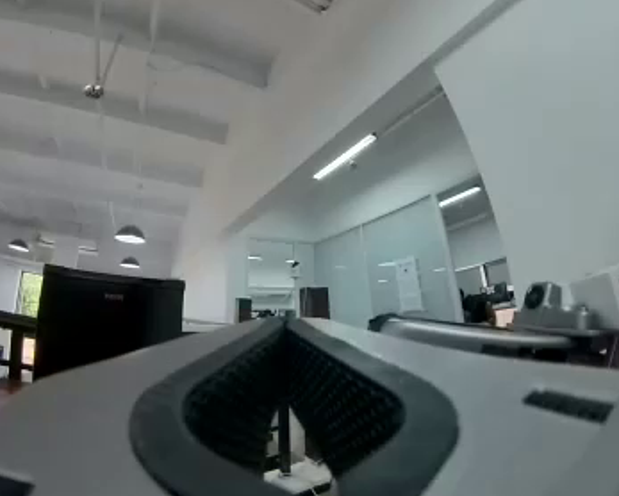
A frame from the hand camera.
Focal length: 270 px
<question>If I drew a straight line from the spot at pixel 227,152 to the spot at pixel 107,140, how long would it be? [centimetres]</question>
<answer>219.9</answer>
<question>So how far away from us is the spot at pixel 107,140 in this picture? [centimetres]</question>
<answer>355.3</answer>
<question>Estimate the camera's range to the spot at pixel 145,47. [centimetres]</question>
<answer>195.5</answer>
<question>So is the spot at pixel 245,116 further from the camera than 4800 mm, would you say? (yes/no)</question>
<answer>No</answer>
